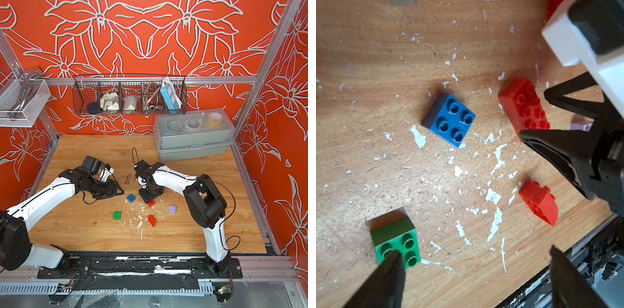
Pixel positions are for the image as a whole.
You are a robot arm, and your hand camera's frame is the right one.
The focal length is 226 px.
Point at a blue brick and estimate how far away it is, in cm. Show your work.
Position in the image: (450, 120)
Edges: (432, 107), (468, 130)
Span in the image = sqrt((468 - 432)^2 + (130 - 107)^2) = 43 px
Physical span: about 3.5 cm
Distance from the camera = focal length * physical span / span in the image = 226 * 3.5 / 43 = 18.4 cm
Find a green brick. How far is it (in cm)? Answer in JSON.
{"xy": [395, 240], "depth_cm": 17.5}
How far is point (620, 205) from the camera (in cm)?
16.5
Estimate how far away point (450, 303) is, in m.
0.244
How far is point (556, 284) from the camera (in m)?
0.086
